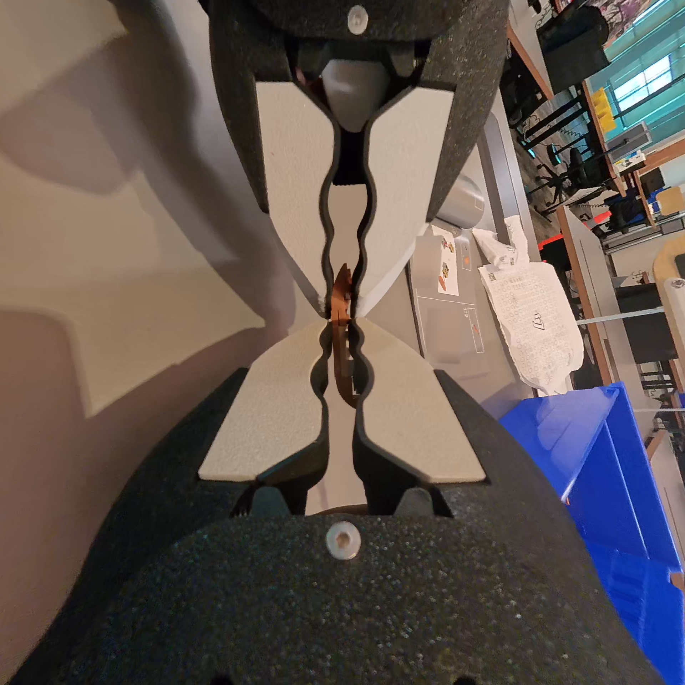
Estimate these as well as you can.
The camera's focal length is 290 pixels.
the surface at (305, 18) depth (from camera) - 8 cm
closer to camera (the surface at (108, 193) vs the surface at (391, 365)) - the surface at (391, 365)
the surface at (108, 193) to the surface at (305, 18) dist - 13 cm
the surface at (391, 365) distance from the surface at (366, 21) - 10 cm
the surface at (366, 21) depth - 8 cm
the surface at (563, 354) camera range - 43 cm
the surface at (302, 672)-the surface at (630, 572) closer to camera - the surface at (302, 672)
